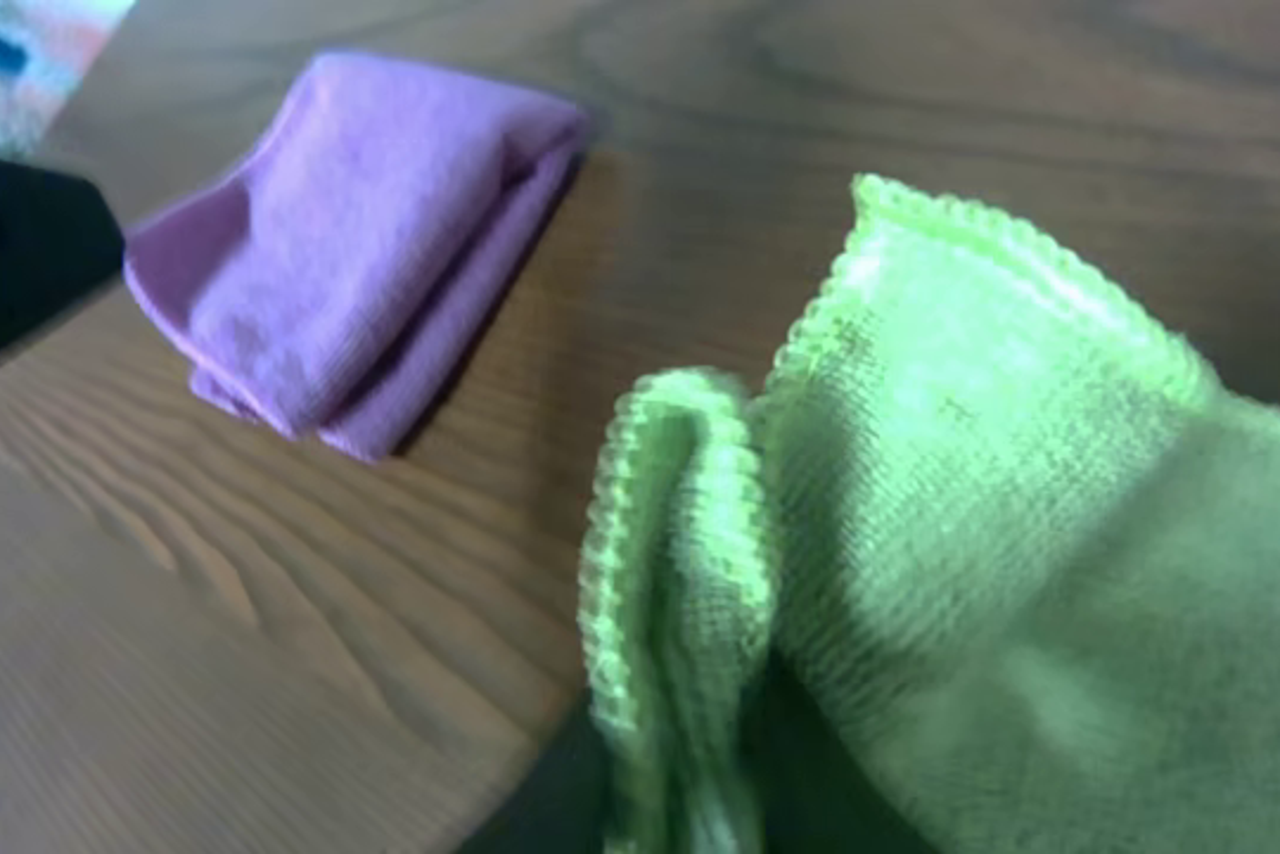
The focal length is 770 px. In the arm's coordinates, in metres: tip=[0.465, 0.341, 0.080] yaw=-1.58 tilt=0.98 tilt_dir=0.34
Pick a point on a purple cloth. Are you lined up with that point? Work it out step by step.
Purple cloth: pixel (318, 273)
Spot straight below the gripper: (864, 751)
Offset right in the picture: about -0.155 m
Offset up in the picture: about 0.147 m
Picture right, in the arm's axes = (cos(yaw), sin(yaw)) = (cos(-1.58), sin(-1.58)) = (-0.009, -1.000)
Picture up, in the arm's axes = (-sin(yaw), cos(yaw)) = (1.000, -0.009)
Move = offset right * picture right + offset up * picture up = -0.155 * (-0.009, -1.000) + 0.147 * (1.000, -0.009) = (0.148, 0.154) m
Target = tip + move = (0.465, 0.341) + (0.148, 0.154) = (0.613, 0.495) m
Distance to move = sqrt(0.148^2 + 0.154^2) = 0.214 m
Lined up (within 0.02 m)? 0.214 >= 0.02, so no
